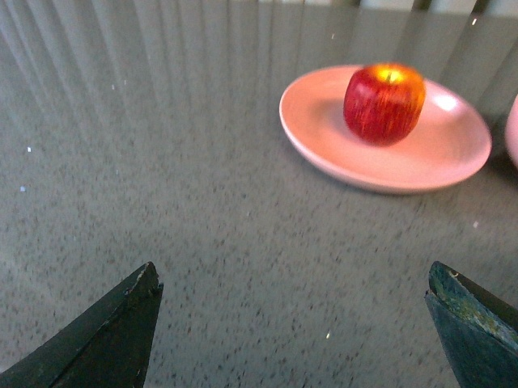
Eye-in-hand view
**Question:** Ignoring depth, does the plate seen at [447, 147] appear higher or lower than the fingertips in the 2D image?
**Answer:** higher

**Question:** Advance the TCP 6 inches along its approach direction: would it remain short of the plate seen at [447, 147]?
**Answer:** yes

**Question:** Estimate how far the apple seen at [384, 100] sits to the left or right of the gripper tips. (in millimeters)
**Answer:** right 96 millimeters

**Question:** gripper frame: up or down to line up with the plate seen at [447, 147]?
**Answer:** down

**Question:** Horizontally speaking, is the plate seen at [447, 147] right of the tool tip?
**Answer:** yes

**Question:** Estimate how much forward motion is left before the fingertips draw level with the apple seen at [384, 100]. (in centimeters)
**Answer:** around 19.6 centimeters

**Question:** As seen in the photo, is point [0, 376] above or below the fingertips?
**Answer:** below

